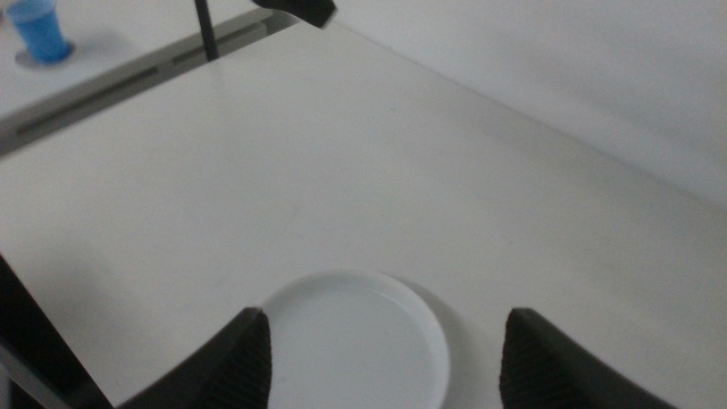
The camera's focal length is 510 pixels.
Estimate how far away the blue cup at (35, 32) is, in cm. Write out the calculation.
Physical span ≈ 5.7 cm
Edge pixels: (22, 37), (58, 24)
Apparent span = sqrt((58 - 22)^2 + (37 - 24)^2) = 38 px
Distance from the camera = focal length * physical span / apparent span = 510 * 5.7 / 38 = 76.5 cm
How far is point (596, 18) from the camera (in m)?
0.59
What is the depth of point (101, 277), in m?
0.55
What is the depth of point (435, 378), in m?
0.45
